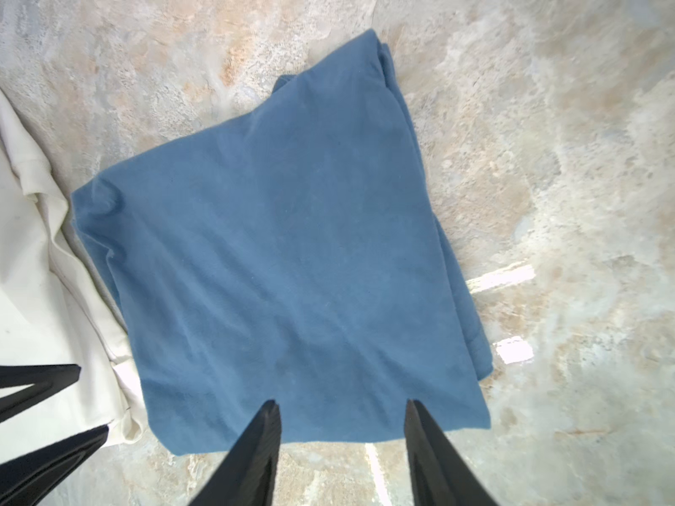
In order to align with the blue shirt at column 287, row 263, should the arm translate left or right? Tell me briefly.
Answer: Looks like left.
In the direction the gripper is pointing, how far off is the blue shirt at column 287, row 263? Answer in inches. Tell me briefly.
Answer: 3.9 inches.
